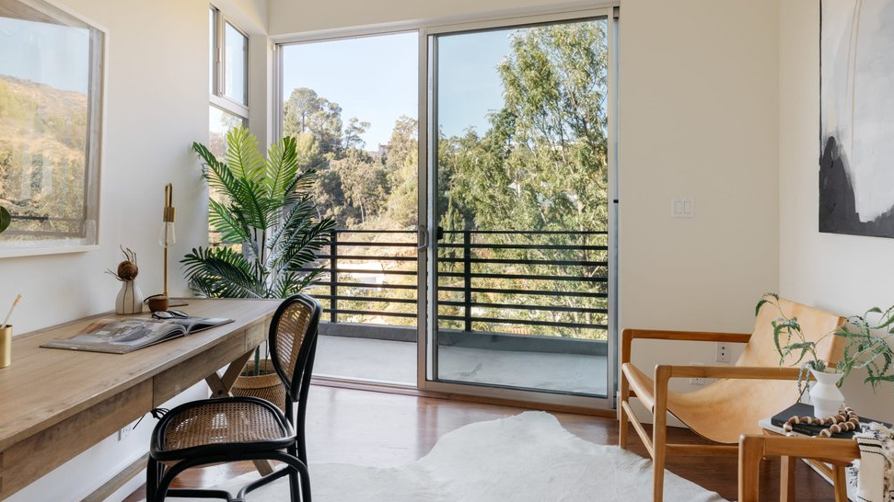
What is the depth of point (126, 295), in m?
2.113
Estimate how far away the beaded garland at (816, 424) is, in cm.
157.0
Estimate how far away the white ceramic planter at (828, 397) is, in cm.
165.5
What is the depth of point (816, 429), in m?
1.673
